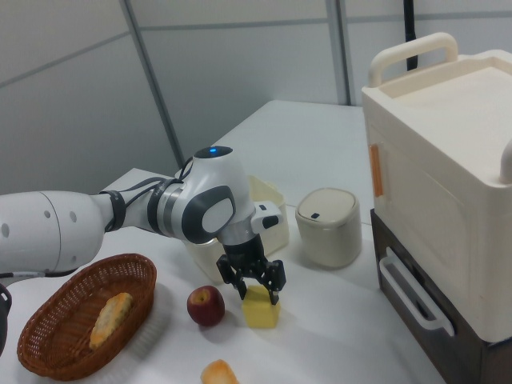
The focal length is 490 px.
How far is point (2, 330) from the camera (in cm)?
52.0
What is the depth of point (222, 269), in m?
0.995
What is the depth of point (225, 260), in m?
0.988
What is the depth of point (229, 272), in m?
1.023
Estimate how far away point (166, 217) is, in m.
0.797
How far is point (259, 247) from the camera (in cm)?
92.9
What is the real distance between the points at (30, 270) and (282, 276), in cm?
49.7
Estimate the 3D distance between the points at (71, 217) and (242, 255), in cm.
37.6
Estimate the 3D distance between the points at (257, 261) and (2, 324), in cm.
50.2
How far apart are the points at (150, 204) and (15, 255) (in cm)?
28.4
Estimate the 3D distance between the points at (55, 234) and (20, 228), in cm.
4.2
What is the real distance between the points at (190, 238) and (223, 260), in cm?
21.2
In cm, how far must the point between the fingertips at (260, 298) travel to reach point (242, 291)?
4.1
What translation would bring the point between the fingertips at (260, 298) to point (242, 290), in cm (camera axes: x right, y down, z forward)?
-3.9, -1.6, 0.2
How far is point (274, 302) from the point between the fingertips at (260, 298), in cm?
4.2
